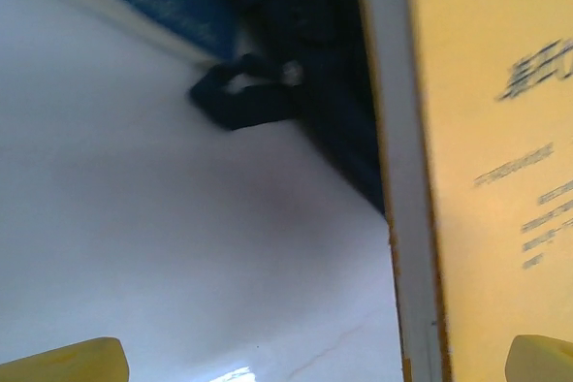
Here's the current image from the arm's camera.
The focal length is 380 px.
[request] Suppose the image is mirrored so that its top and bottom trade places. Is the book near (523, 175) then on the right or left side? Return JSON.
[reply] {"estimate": "right"}
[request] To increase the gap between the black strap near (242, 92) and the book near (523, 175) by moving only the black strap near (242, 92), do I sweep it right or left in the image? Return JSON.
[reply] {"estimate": "left"}
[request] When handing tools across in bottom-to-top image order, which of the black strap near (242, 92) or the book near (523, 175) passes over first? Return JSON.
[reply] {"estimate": "the book"}
